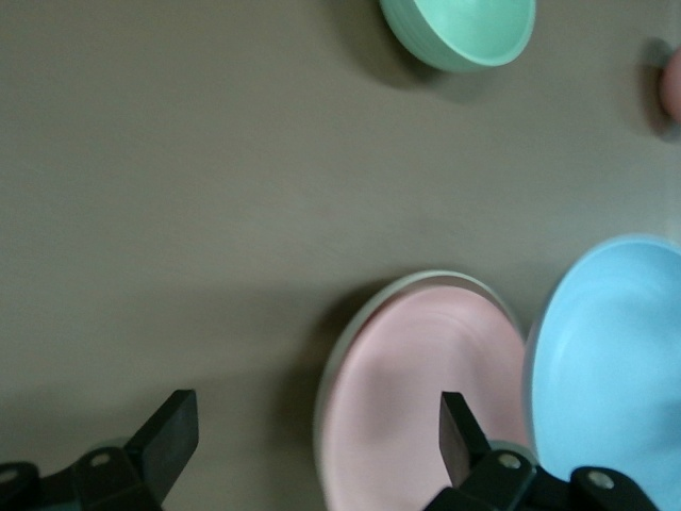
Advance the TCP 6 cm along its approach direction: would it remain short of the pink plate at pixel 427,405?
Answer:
yes
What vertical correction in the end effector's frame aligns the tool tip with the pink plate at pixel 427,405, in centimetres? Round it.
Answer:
For the arm to point straight at the pink plate at pixel 427,405, its up/down shift in the end effector's frame is 5 cm down.
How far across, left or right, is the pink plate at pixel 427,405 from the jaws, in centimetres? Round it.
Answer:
In the left-right direction, the pink plate at pixel 427,405 is displaced from the claw by 7 cm right.
